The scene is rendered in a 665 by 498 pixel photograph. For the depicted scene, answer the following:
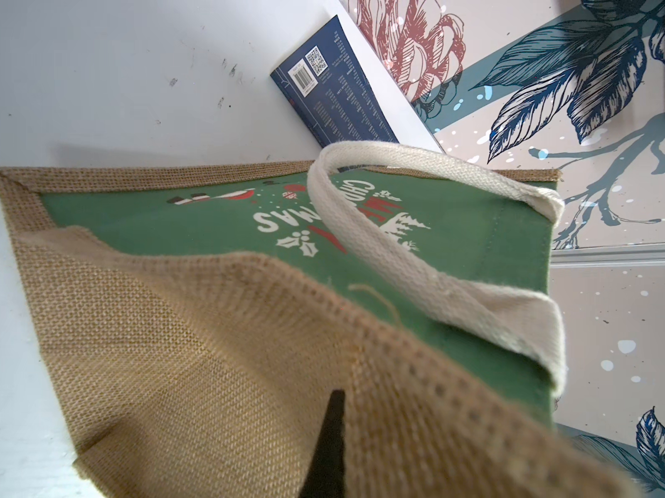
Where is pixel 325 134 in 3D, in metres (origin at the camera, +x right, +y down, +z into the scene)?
(-0.008, -0.133, 0.345)

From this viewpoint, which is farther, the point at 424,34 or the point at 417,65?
the point at 417,65

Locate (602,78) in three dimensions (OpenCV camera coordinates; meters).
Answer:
(0.426, -0.252, 0.414)

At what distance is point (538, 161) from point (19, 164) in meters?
0.764

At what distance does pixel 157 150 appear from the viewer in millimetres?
235

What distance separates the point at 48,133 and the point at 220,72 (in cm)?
14.2

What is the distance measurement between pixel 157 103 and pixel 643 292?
1042 millimetres

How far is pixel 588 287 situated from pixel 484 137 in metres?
0.543

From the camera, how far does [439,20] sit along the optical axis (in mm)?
412

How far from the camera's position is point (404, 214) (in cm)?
17.9

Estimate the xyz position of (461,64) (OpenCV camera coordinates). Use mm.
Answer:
(219, -292, 457)

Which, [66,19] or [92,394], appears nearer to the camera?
[92,394]

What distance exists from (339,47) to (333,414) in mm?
405

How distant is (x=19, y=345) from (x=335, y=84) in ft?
1.208

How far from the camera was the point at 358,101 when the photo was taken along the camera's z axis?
0.385 m

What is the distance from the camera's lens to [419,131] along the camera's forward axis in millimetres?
515

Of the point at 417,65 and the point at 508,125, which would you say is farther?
the point at 508,125

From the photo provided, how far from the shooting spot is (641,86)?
1.332 feet

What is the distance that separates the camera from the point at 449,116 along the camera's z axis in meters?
0.545

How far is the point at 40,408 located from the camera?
18.4 cm

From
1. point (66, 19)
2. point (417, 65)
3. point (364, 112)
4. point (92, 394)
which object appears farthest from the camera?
point (417, 65)

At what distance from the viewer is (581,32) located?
1.230 feet

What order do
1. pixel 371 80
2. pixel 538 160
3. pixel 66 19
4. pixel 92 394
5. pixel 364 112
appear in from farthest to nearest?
1. pixel 538 160
2. pixel 371 80
3. pixel 364 112
4. pixel 66 19
5. pixel 92 394
